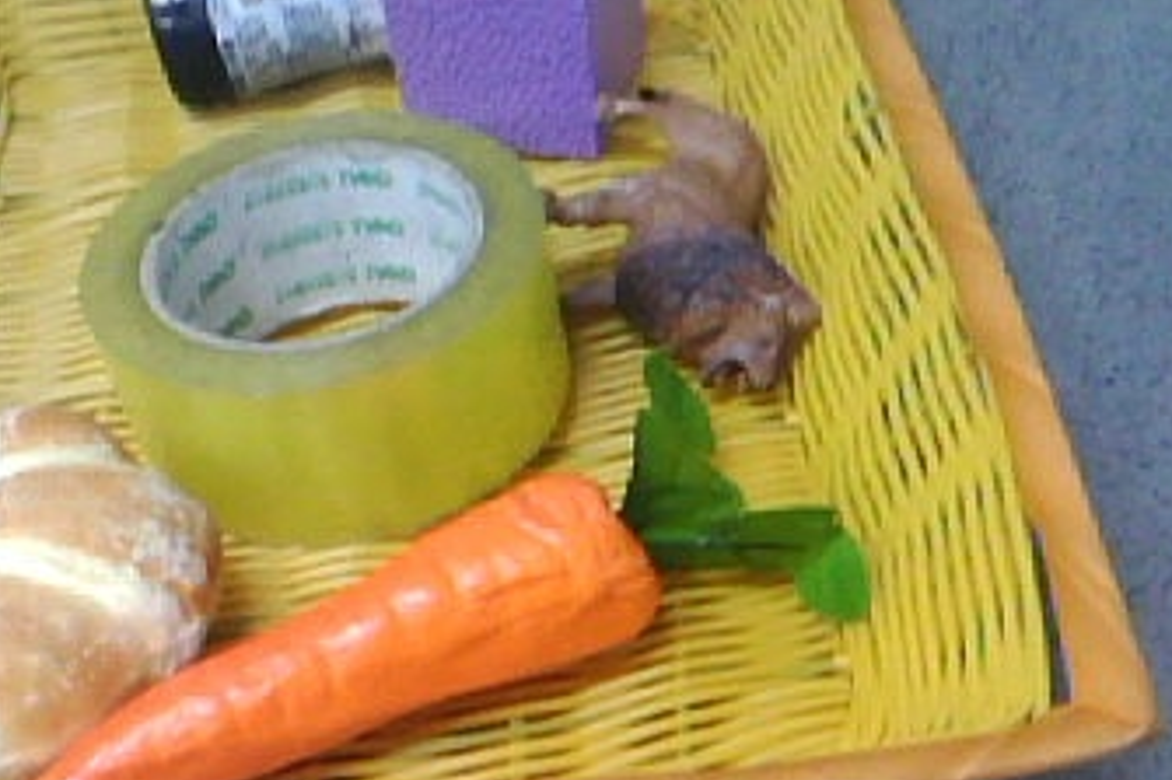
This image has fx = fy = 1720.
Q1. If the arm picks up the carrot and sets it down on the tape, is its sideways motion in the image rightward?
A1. no

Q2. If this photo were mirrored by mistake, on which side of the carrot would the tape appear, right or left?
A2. right

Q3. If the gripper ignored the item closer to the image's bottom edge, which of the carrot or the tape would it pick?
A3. the tape

